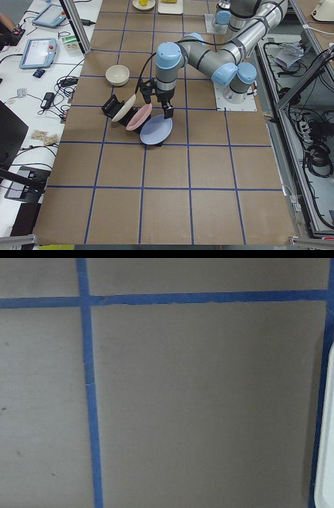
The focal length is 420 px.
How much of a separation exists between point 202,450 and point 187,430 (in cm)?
2.7

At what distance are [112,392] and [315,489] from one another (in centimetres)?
24.2

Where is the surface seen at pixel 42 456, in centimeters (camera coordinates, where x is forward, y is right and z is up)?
(45.9, -13.5, -8.0)

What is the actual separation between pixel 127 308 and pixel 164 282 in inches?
1.71

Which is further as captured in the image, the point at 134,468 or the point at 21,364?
the point at 134,468

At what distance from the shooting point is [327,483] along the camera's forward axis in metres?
0.454

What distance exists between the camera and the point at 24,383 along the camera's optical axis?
0.437m

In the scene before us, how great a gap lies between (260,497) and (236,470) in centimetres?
4.3

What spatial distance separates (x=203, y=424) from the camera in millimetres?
443

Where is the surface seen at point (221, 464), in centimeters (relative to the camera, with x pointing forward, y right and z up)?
(45.5, 5.9, -8.9)

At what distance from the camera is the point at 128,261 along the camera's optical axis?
1.317ft

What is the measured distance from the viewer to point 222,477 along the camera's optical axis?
0.459 meters

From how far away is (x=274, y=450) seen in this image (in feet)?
1.472

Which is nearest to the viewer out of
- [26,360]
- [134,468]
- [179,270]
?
[179,270]

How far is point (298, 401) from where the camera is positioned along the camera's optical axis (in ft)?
1.421

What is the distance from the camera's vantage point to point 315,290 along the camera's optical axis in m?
0.403

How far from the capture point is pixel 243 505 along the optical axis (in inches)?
18.43

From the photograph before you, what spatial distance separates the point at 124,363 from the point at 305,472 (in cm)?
22.8

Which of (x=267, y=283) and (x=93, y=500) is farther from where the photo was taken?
(x=93, y=500)

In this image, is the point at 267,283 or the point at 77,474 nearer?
the point at 267,283

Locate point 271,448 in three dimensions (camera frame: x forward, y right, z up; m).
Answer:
(0.448, 0.111, -0.071)

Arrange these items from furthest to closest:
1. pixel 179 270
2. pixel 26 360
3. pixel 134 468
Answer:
pixel 134 468 → pixel 26 360 → pixel 179 270

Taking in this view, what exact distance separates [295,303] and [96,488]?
288 mm
